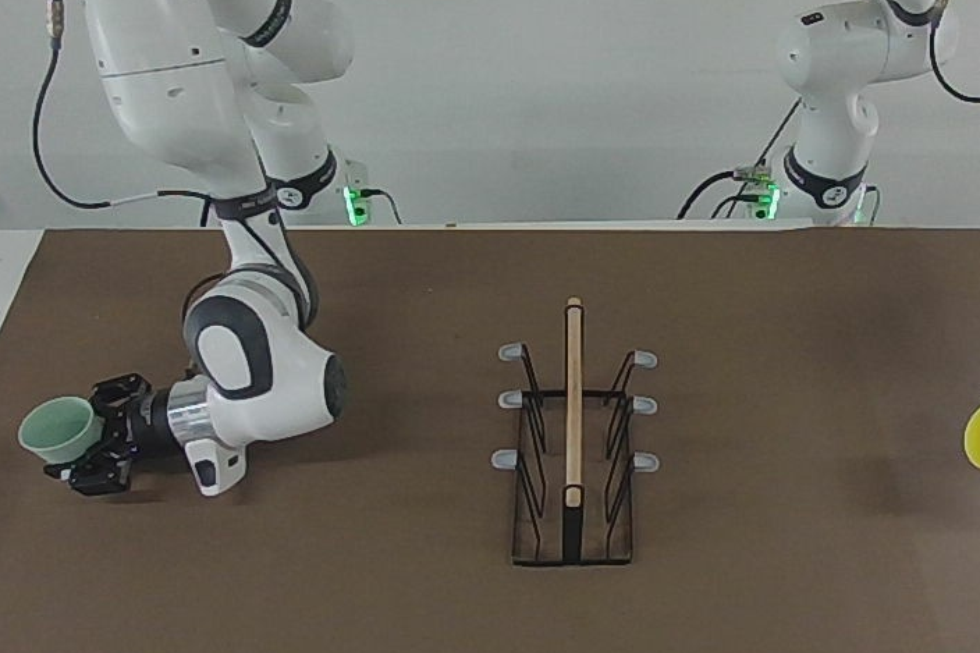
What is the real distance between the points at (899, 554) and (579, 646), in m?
0.374
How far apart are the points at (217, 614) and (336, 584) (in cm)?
12.4
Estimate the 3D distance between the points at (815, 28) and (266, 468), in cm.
88.1
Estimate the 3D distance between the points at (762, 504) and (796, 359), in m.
0.226
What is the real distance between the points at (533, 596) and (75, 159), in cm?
156.2
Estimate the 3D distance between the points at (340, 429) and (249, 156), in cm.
33.5
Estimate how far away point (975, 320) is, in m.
1.159
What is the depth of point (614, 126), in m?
1.850
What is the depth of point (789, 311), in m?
1.168
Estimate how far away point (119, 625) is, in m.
0.895
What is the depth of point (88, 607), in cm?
90.5
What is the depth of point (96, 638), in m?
0.886
